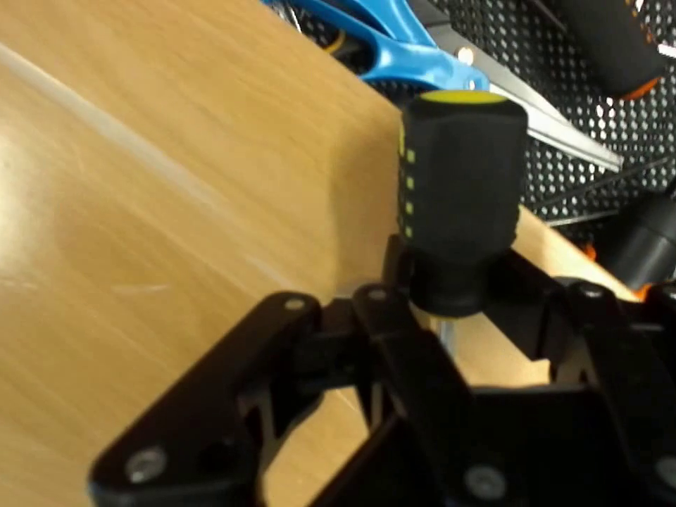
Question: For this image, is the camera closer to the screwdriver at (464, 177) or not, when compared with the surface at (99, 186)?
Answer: yes

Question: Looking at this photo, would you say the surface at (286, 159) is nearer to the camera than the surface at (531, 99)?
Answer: yes

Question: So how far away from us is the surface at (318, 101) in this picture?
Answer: That's 0.157m.

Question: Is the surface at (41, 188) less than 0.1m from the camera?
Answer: no

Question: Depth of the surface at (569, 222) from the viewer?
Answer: Roughly 0.354m from the viewpoint.

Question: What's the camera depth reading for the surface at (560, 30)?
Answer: 0.322m.

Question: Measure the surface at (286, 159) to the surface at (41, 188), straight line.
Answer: Best guess: 0.075m.

